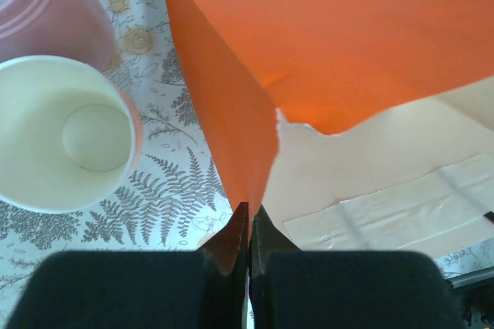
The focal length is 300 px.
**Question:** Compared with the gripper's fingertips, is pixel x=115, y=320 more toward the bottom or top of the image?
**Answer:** bottom

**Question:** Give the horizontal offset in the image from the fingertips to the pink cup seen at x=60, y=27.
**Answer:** 12.5 cm left

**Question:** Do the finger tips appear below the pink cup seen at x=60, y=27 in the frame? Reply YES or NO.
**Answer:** YES

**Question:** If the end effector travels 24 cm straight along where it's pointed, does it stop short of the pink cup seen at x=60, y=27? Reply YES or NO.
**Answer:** NO

